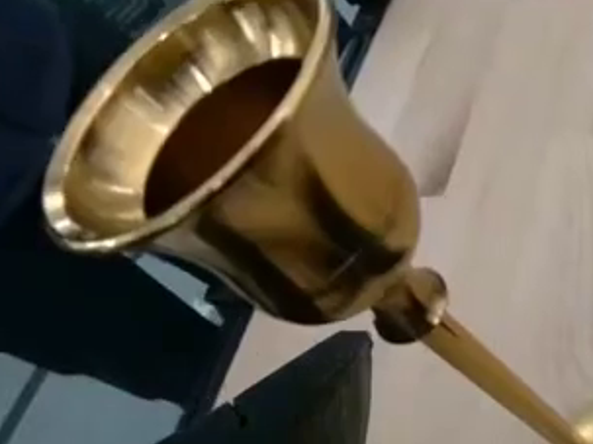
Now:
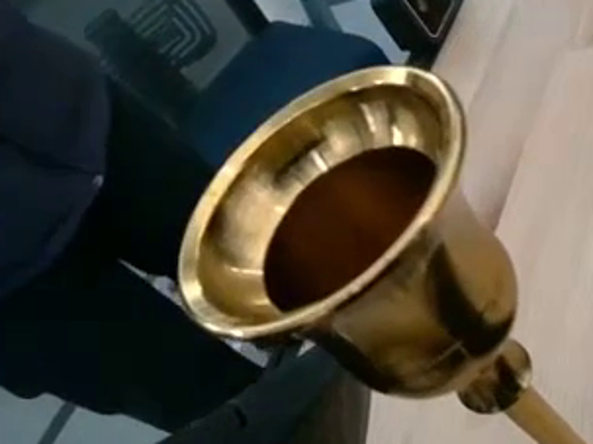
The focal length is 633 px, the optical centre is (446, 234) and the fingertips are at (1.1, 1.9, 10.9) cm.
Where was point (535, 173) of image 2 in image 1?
[486, 125]
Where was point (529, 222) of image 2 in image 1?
[482, 175]
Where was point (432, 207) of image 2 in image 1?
[295, 99]
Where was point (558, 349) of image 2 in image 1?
[511, 295]
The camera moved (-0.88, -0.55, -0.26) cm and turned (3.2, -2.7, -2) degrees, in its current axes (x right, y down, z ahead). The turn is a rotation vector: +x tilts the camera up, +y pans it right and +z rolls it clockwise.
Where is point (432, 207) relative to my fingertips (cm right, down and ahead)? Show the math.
Match in image 1: (295, 99)
Lens distortion: small
Without the rotation = (295, 99) rotated by (-3.2, 2.7, 2) degrees = (332, 132)
Disparity in x = 332 − 432 = -100 px
Pixels from centre = 332 − 446 = -114 px
Depth = (focal length × move right − pixels from centre × move ahead) / disparity = (633 × (-0.88) − (-114) × (-0.26)) / (-100) = (-557.04 − 29.64) / (-100) = -586.68 / (-100) = 5.9 cm
Right of the camera = (x − centre x) × depth / focal length = (432 − 446) × 5.9 / 633 = -0.1 cm
Down from the camera = (y − centre y) × depth / focal length = (207 − 234) × 5.9 / 633 = -0.3 cm
From the fingertips = (right, down, depth) − fingertips = (-0.1, -0.3, 5.9) − (1.1, 1.9, 10.9) = (-1.2, -2.2, -5.0) cm
Would closing now pinch that exact spot? no
